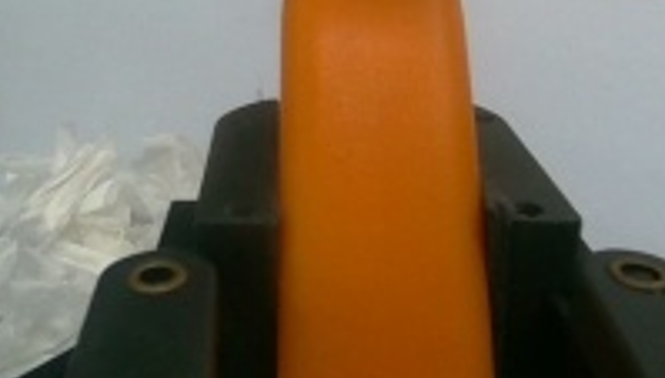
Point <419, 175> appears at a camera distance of 8.2cm.
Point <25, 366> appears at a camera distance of 21.5cm.
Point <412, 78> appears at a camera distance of 8.7cm.
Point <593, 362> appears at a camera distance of 7.1cm.
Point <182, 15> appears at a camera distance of 38.7cm.
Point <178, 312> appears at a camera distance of 6.8cm.
